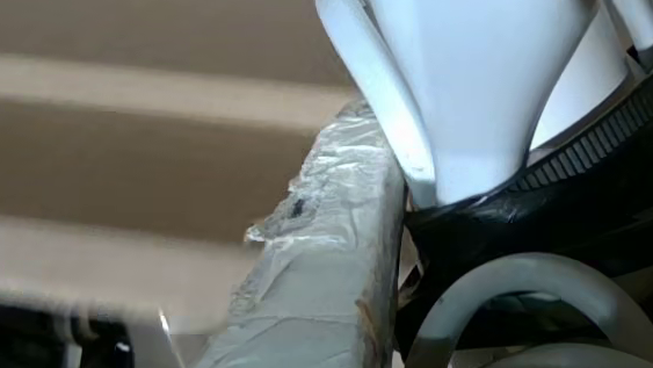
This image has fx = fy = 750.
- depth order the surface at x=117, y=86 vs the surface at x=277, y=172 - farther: the surface at x=117, y=86
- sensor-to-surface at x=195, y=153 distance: 294 mm
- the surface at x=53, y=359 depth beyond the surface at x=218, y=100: 423 mm
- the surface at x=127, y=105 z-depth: 323 mm
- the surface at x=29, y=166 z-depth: 300 mm
